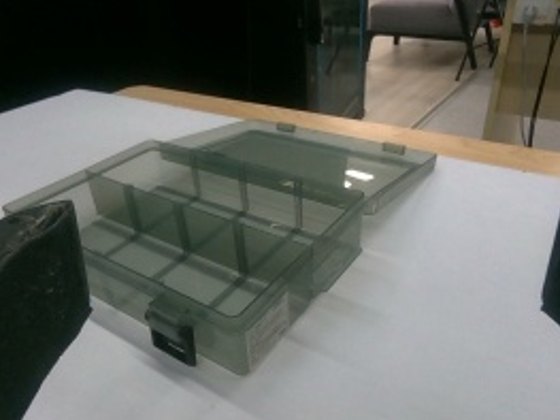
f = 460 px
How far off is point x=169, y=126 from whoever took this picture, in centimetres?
I'd estimate 53.4 centimetres.
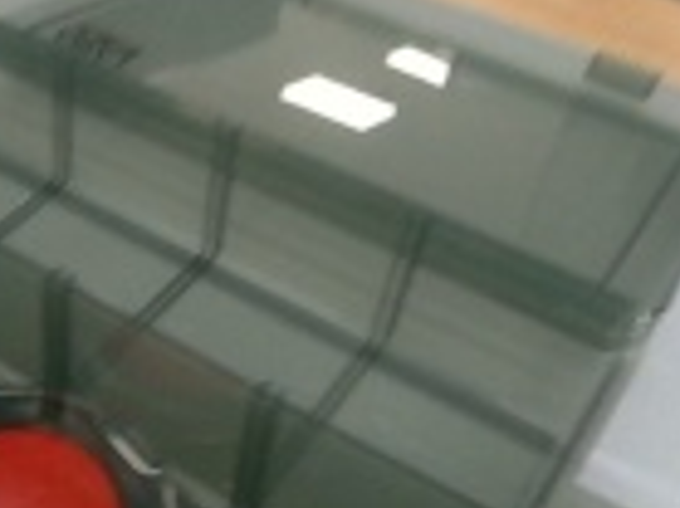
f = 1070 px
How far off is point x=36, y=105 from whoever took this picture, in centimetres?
I'd estimate 27.7 centimetres.
